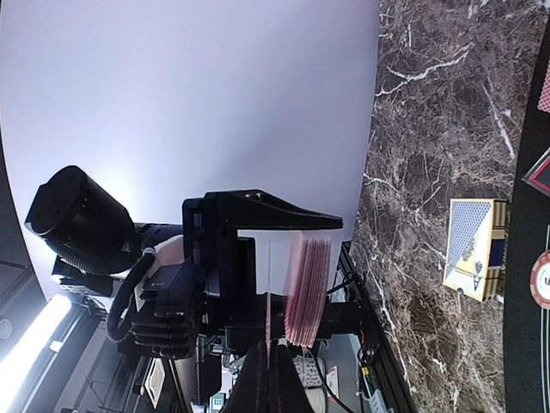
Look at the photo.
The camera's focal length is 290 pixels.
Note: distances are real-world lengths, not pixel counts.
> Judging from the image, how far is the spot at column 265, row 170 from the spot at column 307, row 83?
about 8.0 in
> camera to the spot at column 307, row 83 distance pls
about 21.7 in
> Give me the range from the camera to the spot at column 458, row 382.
about 8.9 in
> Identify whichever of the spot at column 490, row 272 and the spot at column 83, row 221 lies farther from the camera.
the spot at column 490, row 272
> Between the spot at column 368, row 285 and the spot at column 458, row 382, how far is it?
about 11.7 in
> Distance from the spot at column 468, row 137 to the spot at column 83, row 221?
about 13.9 in
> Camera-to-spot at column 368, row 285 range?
about 20.5 in
